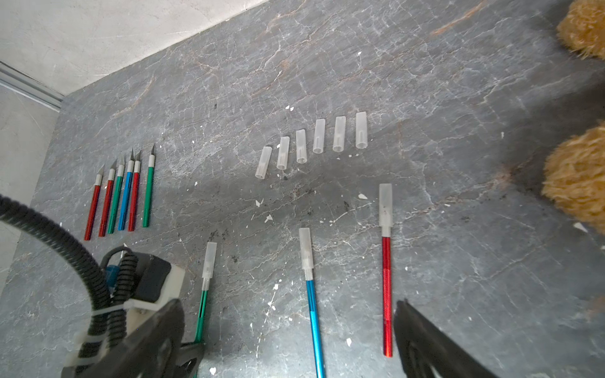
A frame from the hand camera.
**which way do i move the gripper sideways to get away from the red knife at (x=386, y=288)?**
left

**If the gripper's fingertips can go 20 centimetres, is the blue knife at (x=314, y=320) too far away to reach in a straight line? True or false?**
false

